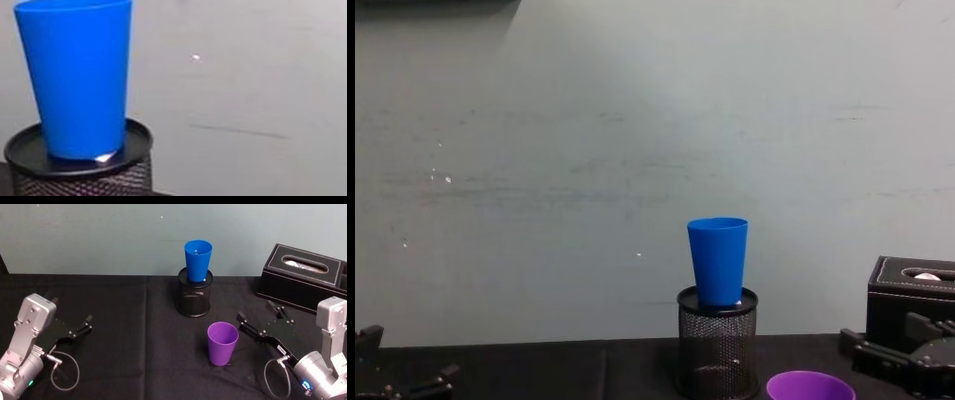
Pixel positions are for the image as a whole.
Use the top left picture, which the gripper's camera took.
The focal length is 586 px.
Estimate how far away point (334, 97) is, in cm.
65.4
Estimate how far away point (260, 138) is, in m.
0.719
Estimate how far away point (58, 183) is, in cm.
30.1
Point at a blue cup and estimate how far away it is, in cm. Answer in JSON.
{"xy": [79, 73], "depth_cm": 29.5}
